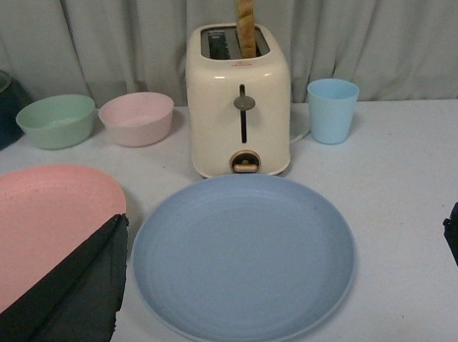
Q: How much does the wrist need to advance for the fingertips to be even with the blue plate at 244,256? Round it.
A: Roughly 8 in.
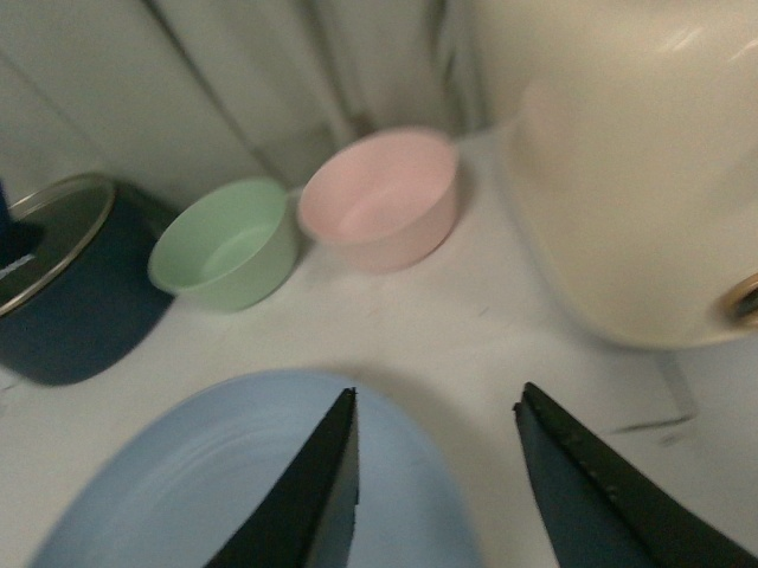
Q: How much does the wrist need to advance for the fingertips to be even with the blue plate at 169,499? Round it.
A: Roughly 4 in.
